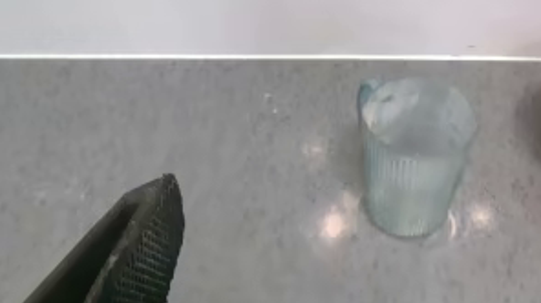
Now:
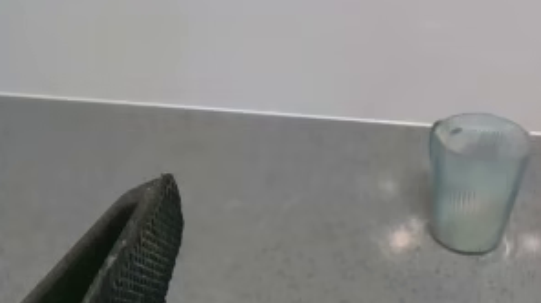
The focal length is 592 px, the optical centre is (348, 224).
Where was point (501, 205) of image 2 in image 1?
[444, 187]
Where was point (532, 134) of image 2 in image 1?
[477, 58]
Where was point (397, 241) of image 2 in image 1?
[329, 230]
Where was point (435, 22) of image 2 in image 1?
out of view
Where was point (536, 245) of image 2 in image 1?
[485, 218]
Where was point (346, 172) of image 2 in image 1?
[264, 135]
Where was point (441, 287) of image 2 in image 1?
[381, 288]
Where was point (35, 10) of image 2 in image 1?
out of view
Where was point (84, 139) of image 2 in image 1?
out of view
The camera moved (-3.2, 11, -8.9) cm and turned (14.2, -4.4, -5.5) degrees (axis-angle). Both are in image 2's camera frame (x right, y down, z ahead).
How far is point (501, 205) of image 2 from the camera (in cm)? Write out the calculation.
Same point in image 1: (444, 187)
Lens distortion: small
Without the rotation = (444, 187) rotated by (-14.2, 4.4, 5.5) degrees = (490, 348)
Parallax in y = 348 - 205 = 143 px
Pixels from centre = 348 - 224 = 124 px
Depth = (focal length · move down - pixels from centre · move ahead) / parallax = (592 · 11 - 124 · (-8.9)) / 143 = (6512 - (-1103.6)) / 143 = 7615.6 / 143 = 53.3 cm
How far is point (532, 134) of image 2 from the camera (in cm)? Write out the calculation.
Same point in image 1: (477, 58)
Lens distortion: small
Without the rotation = (477, 58) rotated by (-14.2, 4.4, 5.5) degrees = (529, 222)
Parallax in y = 222 - 134 = 88 px
Pixels from centre = 222 - 224 = -2 px
Depth = (focal length · move down - pixels from centre · move ahead) / parallax = (592 · 11 - (-2) · (-8.9)) / 88 = (6512 - 17.8) / 88 = 6494.2 / 88 = 73.8 cm
